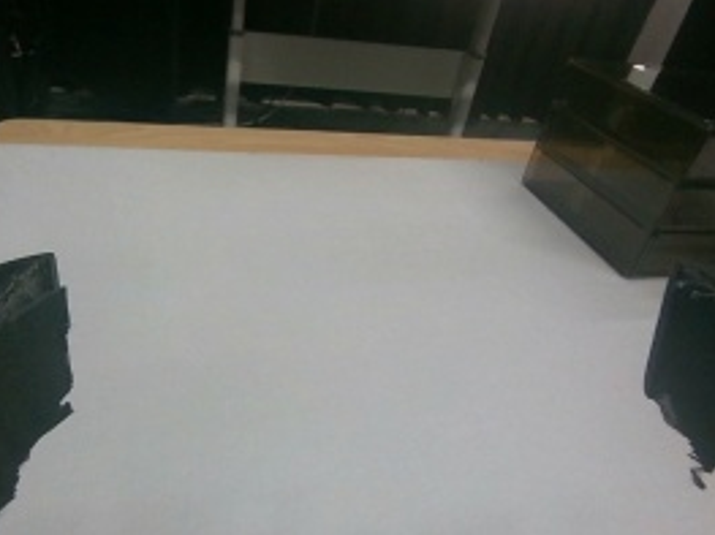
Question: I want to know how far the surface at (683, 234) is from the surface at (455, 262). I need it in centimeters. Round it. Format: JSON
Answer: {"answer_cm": 14}

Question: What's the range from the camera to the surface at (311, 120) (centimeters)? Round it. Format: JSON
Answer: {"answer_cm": 211}

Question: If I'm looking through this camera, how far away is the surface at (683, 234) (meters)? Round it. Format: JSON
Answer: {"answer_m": 0.39}

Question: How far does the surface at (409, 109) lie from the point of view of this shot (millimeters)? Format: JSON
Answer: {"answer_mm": 2345}

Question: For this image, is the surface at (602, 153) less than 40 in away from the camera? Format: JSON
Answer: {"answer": true}

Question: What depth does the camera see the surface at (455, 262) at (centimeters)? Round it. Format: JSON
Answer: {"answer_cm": 37}

